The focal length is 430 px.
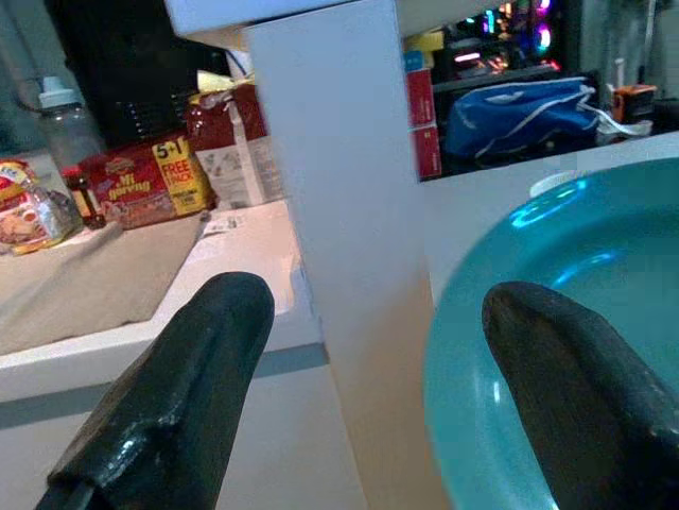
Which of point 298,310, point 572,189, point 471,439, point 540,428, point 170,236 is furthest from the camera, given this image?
point 170,236

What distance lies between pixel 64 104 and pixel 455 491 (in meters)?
0.815

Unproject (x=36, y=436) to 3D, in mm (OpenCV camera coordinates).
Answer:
(-265, 155, 370)

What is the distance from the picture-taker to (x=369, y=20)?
252mm

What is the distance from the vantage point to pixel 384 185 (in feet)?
0.956

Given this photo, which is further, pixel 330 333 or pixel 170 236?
pixel 170 236

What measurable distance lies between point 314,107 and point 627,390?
0.798 ft

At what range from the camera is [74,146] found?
0.726 meters

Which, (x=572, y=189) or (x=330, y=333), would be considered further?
(x=330, y=333)

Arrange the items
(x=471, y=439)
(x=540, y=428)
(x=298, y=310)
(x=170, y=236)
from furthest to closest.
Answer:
(x=170, y=236)
(x=298, y=310)
(x=471, y=439)
(x=540, y=428)

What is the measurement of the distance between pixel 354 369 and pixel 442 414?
0.165 metres

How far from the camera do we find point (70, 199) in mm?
716

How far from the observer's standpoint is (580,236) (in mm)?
234

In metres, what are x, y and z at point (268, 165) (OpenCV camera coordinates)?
(-0.106, -0.129, 0.611)

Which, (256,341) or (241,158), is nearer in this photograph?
(256,341)

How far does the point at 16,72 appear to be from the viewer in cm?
68.0

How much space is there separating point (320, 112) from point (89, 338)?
0.261 meters

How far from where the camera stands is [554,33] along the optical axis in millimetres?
1194

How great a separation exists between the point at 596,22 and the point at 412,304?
1.238 metres

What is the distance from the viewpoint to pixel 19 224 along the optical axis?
2.106 feet

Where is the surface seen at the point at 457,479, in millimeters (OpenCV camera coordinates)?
(47, 93, 178)

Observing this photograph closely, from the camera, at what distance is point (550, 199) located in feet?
0.777

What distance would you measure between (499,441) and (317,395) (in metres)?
0.198
